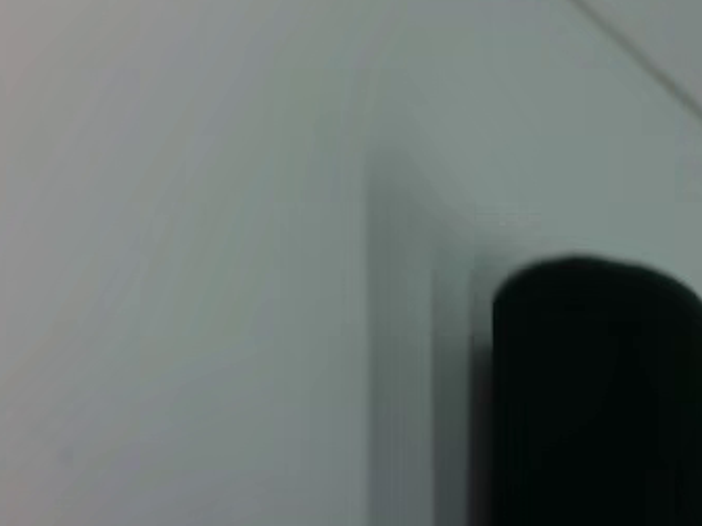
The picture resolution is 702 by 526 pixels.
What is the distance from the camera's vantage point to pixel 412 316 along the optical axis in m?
0.24

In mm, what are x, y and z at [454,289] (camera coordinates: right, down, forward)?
(21, 5, 253)

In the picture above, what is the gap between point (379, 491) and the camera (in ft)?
0.70

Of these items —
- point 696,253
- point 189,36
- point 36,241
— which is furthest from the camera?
point 696,253

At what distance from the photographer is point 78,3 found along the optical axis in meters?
0.20

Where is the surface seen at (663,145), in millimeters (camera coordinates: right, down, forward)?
(87, -33, 353)

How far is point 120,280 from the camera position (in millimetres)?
188

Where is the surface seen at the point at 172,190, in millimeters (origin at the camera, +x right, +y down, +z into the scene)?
(-28, -11, 203)

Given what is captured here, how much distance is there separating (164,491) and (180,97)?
68 millimetres

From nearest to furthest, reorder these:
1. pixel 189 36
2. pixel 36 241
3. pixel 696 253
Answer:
pixel 36 241 < pixel 189 36 < pixel 696 253

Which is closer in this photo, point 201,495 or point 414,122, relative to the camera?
point 201,495

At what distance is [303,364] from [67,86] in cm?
5.8

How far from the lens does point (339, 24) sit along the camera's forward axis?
0.25 metres

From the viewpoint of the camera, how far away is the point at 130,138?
0.20 m

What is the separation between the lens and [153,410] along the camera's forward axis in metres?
0.18

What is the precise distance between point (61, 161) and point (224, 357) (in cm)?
3.9

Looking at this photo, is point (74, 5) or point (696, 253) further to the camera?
point (696, 253)

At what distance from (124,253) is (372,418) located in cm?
5.5

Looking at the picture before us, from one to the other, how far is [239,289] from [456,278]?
0.06 metres

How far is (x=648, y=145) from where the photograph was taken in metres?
0.35

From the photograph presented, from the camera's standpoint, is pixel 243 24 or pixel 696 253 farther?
pixel 696 253

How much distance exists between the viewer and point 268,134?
226 mm

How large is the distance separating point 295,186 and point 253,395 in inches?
1.71
